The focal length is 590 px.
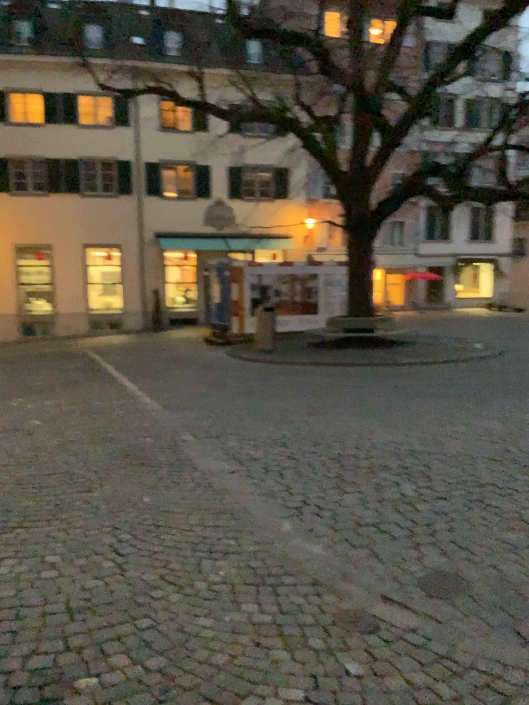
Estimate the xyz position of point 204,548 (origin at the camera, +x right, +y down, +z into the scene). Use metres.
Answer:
(-0.36, 1.23, 3.54)

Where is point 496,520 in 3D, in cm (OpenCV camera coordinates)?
(154, 116, 388)

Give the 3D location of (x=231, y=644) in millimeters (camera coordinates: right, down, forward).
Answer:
(-138, 1297, 2539)

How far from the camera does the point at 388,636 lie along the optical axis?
8.80 ft

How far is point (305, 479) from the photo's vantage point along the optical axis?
481 cm

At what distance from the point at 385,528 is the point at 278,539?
2.35 ft

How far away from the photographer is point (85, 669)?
231cm

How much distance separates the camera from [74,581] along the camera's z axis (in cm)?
305

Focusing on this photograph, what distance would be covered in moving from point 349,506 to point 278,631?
1640mm

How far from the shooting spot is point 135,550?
3.45m

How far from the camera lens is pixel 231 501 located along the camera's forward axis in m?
4.36

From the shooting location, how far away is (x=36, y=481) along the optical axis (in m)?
4.65

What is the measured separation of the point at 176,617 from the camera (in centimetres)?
274

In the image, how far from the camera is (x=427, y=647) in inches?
103
